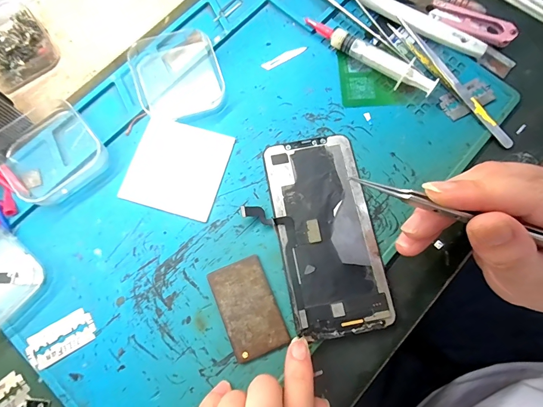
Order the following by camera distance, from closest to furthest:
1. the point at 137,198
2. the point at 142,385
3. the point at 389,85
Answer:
the point at 142,385 → the point at 137,198 → the point at 389,85

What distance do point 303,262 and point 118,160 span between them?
154 mm

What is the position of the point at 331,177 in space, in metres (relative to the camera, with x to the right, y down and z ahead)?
(0.044, -0.019, 0.238)

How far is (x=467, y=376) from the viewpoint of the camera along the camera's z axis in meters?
0.357

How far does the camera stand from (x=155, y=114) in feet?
0.815

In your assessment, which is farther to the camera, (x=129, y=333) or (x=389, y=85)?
(x=389, y=85)

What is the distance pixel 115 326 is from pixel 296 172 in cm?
16.1

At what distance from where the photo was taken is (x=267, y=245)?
0.229 metres

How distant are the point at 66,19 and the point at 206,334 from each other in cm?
28.2

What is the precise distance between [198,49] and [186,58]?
12 millimetres

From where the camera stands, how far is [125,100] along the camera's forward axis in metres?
0.251

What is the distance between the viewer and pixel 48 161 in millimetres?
239

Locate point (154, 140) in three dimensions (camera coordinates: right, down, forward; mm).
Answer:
(-89, -48, 246)

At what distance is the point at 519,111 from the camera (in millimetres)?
251

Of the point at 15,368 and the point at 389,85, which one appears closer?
the point at 15,368

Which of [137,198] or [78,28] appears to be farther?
[78,28]

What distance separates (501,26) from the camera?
0.262m

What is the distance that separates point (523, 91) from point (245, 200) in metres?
0.237

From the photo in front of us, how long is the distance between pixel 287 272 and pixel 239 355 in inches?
2.39

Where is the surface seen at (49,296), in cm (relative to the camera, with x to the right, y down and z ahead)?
(-15.0, 6.3, 22.0)

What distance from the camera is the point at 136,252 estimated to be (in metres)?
0.227

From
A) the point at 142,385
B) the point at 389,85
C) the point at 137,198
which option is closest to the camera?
the point at 142,385

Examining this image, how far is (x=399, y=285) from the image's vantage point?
224 mm
